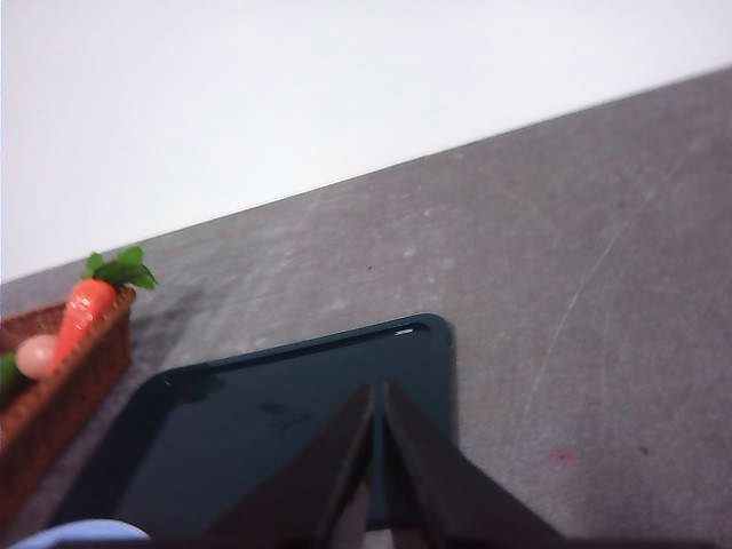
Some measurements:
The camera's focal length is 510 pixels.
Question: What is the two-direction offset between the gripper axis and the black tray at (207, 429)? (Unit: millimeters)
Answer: It's 118mm to the left and 163mm down.

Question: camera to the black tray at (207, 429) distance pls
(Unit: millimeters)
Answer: 364mm or so.

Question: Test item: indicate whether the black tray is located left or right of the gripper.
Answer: Left for the black tray.

